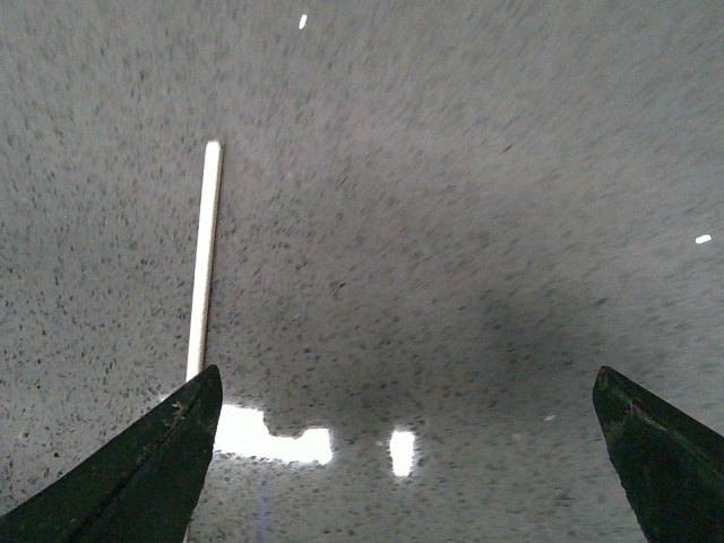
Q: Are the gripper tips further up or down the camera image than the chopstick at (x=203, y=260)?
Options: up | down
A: down
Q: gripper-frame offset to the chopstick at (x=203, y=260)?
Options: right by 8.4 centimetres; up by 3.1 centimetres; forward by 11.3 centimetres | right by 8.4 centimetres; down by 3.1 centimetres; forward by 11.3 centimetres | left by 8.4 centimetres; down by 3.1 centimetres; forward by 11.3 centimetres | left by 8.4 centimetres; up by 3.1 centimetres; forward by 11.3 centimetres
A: left by 8.4 centimetres; down by 3.1 centimetres; forward by 11.3 centimetres
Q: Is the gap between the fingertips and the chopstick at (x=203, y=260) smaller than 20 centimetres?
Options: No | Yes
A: Yes
